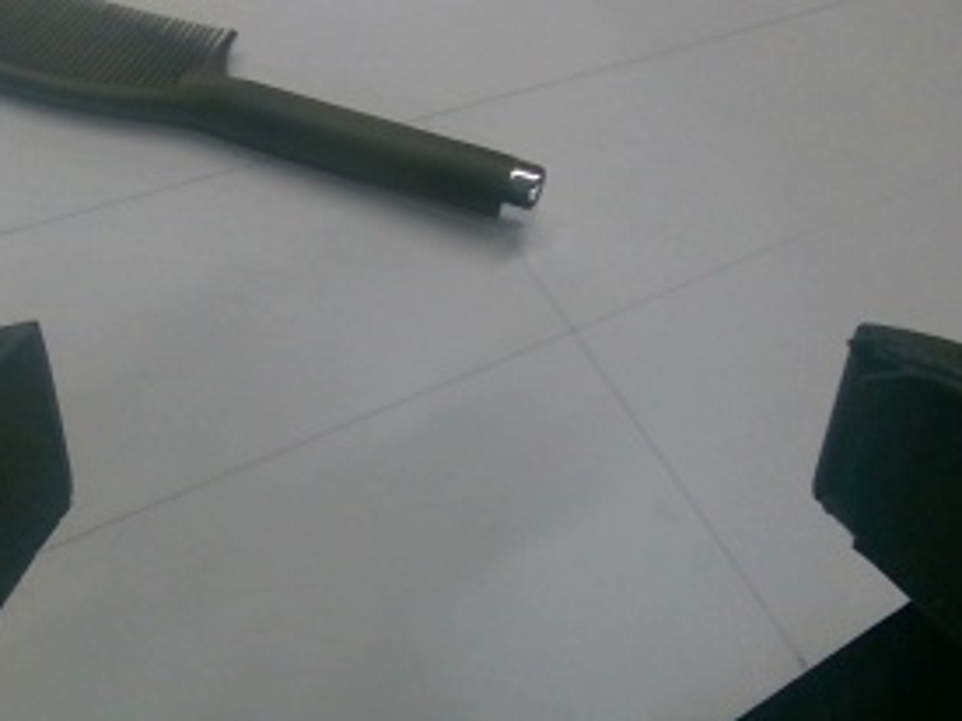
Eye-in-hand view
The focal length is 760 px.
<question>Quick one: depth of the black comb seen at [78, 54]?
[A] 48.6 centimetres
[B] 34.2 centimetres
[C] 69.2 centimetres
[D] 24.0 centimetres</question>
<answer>[D]</answer>
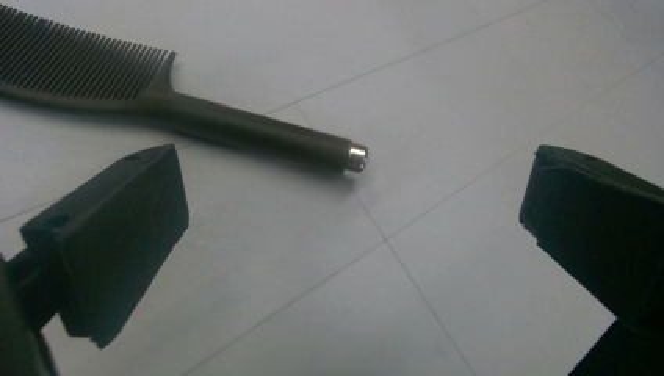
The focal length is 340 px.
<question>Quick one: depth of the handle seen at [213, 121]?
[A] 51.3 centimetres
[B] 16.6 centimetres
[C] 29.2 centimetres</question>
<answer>[B]</answer>
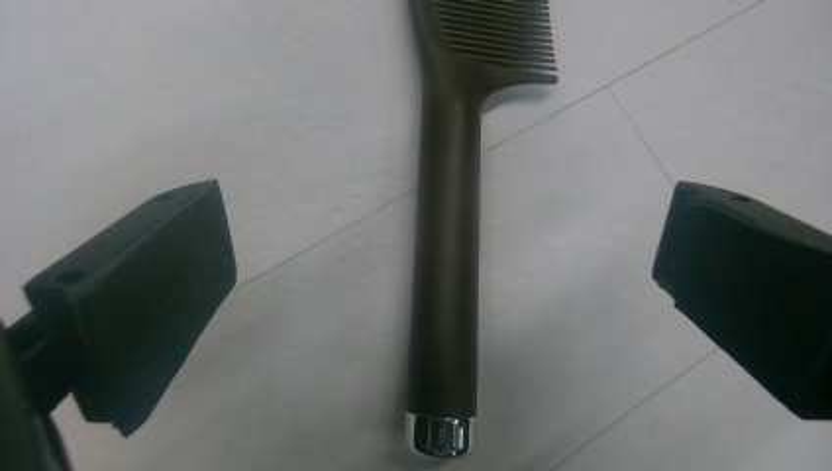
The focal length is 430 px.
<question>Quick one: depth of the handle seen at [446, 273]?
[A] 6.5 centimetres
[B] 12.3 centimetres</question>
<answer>[B]</answer>
